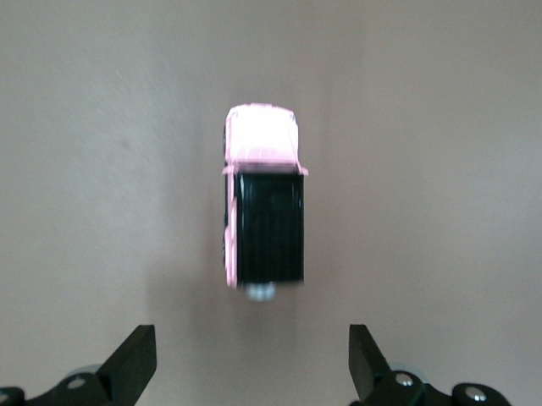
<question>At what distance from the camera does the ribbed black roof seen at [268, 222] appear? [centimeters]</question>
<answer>Somewhere near 16 centimeters.</answer>
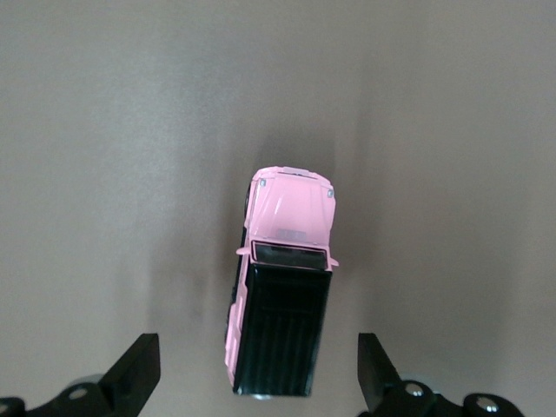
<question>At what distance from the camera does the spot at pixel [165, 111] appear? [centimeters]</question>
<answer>Somewhere near 20 centimeters.</answer>
